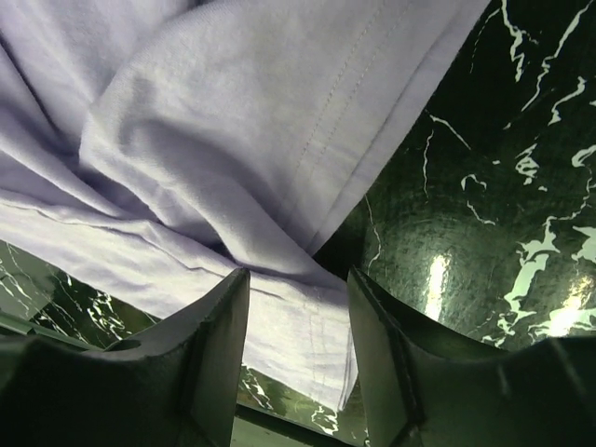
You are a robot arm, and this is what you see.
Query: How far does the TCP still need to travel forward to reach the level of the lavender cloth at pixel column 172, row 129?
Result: About 1.4 in along the axis.
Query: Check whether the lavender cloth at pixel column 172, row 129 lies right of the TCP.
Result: No
